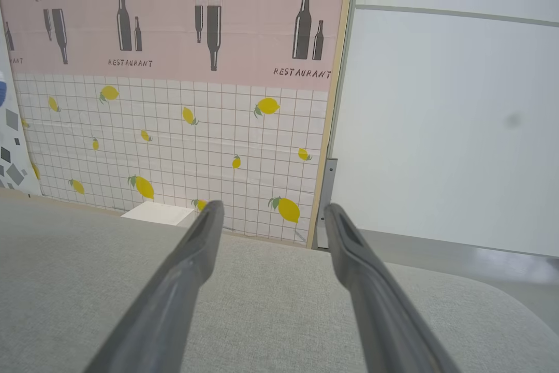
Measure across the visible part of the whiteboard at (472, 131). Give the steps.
Real size: about 76.7 cm
Edges: (459, 242), (486, 20)
Apparent size = sqrt((486 - 459)^2 + (242 - 20)^2) = 224 px
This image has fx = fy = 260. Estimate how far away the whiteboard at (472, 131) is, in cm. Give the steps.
Distance = focal length * real size / apparent size = 260 * 76.7 / 224 = 89.0 cm
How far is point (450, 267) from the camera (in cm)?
103.8
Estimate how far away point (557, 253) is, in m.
0.923
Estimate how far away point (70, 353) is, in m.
0.227
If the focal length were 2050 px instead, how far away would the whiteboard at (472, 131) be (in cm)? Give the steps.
Distance = focal length * real size / apparent size = 2050 * 76.7 / 224 = 701.9 cm
